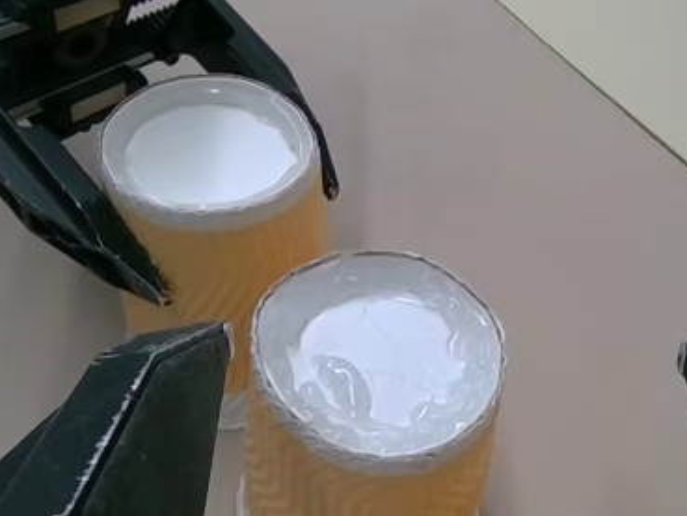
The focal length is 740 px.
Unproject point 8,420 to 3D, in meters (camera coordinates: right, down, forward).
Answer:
(-0.101, 0.049, 0.229)

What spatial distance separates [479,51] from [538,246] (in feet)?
0.441

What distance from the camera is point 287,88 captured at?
0.232 metres

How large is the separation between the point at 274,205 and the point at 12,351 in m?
0.115

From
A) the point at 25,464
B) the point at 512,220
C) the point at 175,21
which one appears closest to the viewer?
the point at 25,464

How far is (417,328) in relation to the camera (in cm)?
16.5

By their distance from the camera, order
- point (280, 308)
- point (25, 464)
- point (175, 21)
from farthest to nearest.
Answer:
point (175, 21), point (280, 308), point (25, 464)

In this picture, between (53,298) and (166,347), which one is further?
(53,298)

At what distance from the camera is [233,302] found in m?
0.198

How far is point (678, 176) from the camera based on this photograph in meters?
0.330

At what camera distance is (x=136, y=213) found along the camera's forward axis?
0.608 feet

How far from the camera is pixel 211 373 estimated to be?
97 mm

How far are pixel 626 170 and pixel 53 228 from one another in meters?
0.247

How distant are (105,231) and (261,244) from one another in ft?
0.127

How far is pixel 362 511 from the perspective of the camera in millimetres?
158

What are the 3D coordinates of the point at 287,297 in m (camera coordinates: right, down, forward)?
(-0.012, 0.009, 0.170)

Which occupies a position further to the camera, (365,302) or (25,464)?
(365,302)

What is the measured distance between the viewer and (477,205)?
30.7 centimetres

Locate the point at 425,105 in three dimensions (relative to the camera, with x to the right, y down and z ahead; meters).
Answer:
(0.039, -0.071, 0.348)

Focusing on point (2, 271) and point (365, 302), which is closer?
point (365, 302)

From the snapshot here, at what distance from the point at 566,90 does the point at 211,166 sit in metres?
0.236

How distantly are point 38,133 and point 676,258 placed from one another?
0.240 meters

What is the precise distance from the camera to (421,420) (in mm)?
149
